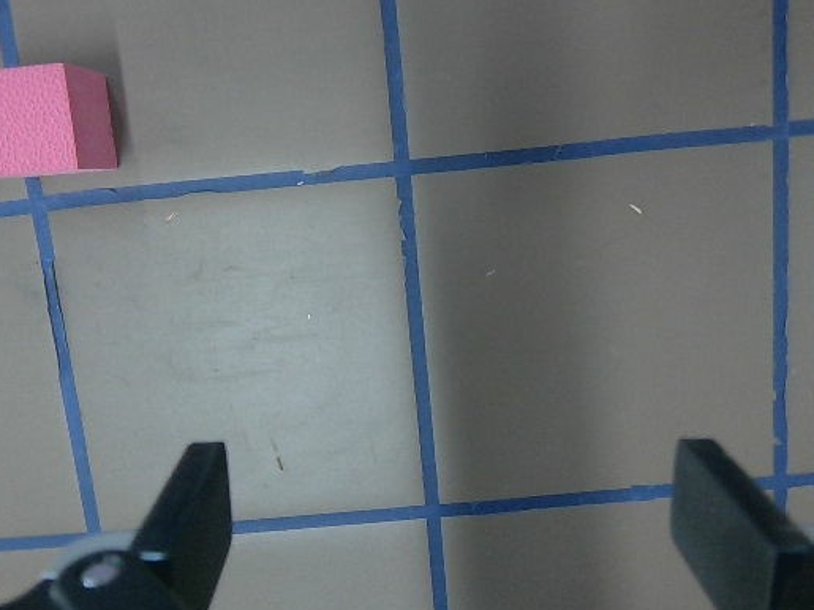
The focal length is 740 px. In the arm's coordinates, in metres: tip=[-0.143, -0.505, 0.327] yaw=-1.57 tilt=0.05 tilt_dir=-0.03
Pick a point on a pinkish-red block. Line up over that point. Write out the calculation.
Pinkish-red block: at (38, 119)
Going straight down, the gripper lands at: (425, 256)
Offset right in the picture ~ -0.216 m
Offset up in the picture ~ 0.088 m
Picture right, in the arm's axes = (cos(yaw), sin(yaw)) = (cos(-1.57), sin(-1.57)) = (0.001, -1.000)
Picture up, in the arm's axes = (-sin(yaw), cos(yaw)) = (1.000, 0.001)
Move = offset right * picture right + offset up * picture up = -0.216 * (0.001, -1.000) + 0.088 * (1.000, 0.001) = (0.088, 0.216) m
Goal = tip + move = (-0.143, -0.505) + (0.088, 0.216) = (-0.055, -0.289) m
Distance to move = sqrt(0.088**2 + 0.216**2) = 0.233 m
Already lined up (within 0.02 m)? 0.233 >= 0.02, so no
